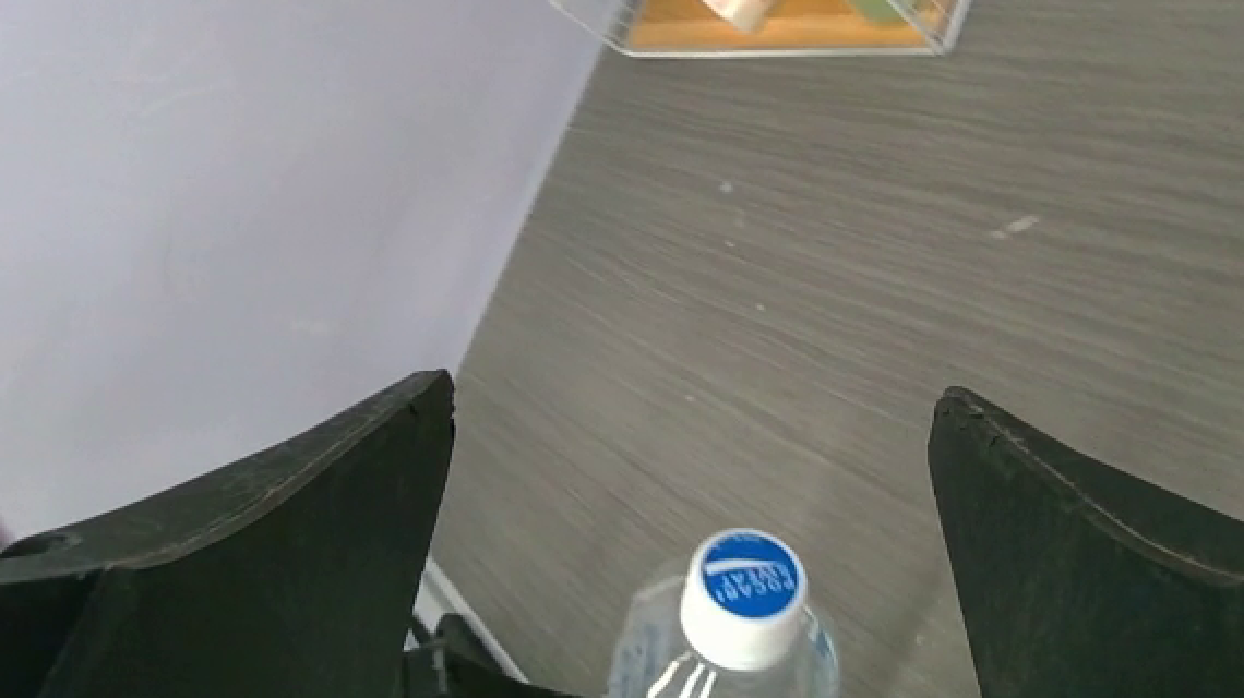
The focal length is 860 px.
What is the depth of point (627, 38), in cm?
68.0
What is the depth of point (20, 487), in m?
0.621
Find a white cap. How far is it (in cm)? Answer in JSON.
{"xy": [745, 596], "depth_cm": 20.8}
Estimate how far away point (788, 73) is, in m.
0.560
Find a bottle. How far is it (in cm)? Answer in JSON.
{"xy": [725, 666], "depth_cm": 20.9}
